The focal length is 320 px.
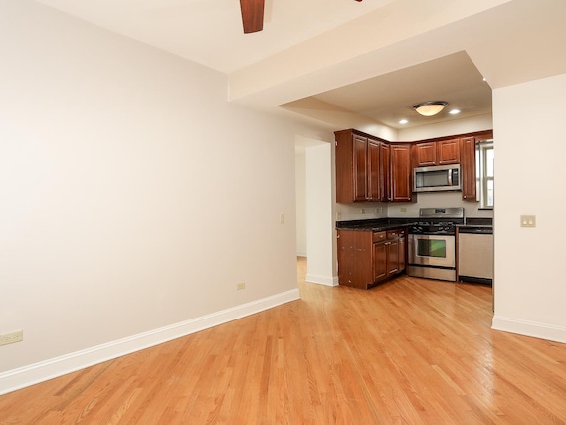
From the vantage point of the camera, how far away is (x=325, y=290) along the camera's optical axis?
488 cm

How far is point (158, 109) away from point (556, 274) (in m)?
3.98

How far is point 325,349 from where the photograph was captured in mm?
2777

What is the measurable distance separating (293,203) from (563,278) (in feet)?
9.75

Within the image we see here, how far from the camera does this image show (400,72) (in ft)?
11.9

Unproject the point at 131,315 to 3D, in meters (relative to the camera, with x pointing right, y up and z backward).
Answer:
(-1.34, -0.91, -2.88)

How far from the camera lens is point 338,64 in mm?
2715

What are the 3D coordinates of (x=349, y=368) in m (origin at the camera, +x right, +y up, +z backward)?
(0.51, -1.18, -2.44)

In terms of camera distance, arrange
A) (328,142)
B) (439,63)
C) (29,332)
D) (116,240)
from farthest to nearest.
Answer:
1. (328,142)
2. (439,63)
3. (116,240)
4. (29,332)

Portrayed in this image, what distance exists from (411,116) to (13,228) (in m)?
5.57

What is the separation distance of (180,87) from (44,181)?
1.51m

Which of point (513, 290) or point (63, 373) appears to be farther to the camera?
point (513, 290)

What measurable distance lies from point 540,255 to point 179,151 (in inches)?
141

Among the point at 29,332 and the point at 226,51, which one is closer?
the point at 29,332

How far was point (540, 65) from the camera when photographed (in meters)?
2.66

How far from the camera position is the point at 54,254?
8.08 ft

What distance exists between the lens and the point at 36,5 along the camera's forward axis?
2393 mm

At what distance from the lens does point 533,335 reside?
297cm

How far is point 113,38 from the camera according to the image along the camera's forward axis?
110 inches

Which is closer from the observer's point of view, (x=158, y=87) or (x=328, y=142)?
(x=158, y=87)

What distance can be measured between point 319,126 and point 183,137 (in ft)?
7.57

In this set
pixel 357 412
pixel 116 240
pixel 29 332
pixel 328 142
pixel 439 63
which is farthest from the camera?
pixel 328 142

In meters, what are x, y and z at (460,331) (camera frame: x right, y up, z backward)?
(1.73, -1.16, -3.12)
